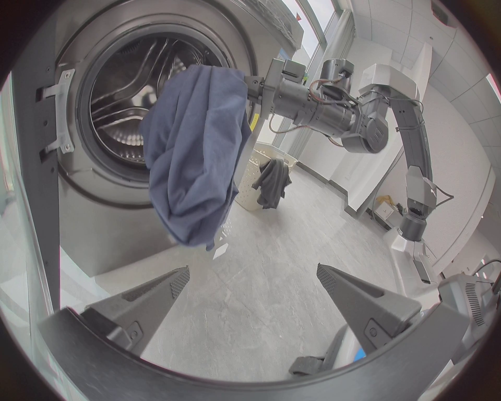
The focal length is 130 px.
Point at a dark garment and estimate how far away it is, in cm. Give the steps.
Pixel: (271, 182)
Edge pixels: (262, 207), (281, 159)
Size in the image = √((281 − 262)² + (207 − 159)²) = 52 px
Physical size ≈ 26.3 cm
Distance = focal length × physical size / size in the image = 130 × 26.3 / 52 = 65.8 cm
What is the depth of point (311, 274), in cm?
59.3
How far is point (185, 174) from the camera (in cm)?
14.7
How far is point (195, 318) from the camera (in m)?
0.306
